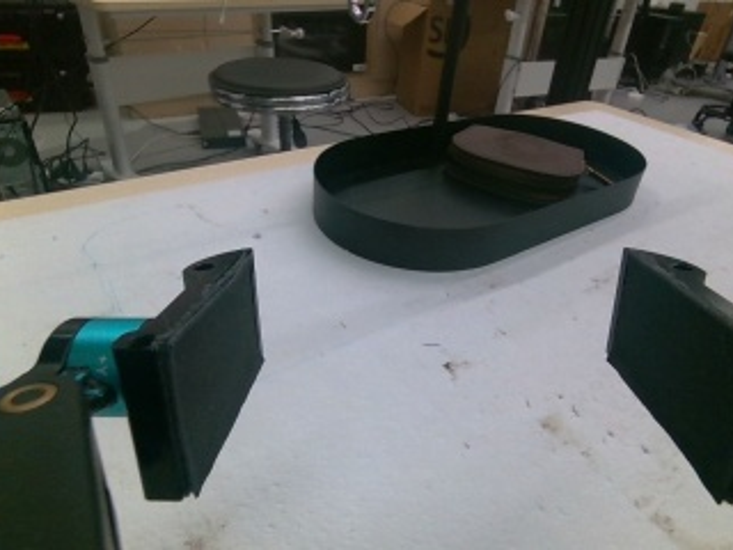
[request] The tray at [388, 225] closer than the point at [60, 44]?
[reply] yes
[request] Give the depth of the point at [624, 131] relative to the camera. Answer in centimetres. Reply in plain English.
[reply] The distance from the camera to the point at [624, 131] is 55.9 centimetres.
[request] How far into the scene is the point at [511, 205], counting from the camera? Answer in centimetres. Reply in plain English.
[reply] From the viewpoint of this photo, the point at [511, 205] is 38.2 centimetres away.
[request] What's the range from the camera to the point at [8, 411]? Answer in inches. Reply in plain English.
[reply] The point at [8, 411] is at a depth of 2.5 inches.
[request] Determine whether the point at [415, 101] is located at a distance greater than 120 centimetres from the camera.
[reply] yes
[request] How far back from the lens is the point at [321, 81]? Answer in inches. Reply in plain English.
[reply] The distance from the camera to the point at [321, 81] is 44.2 inches.
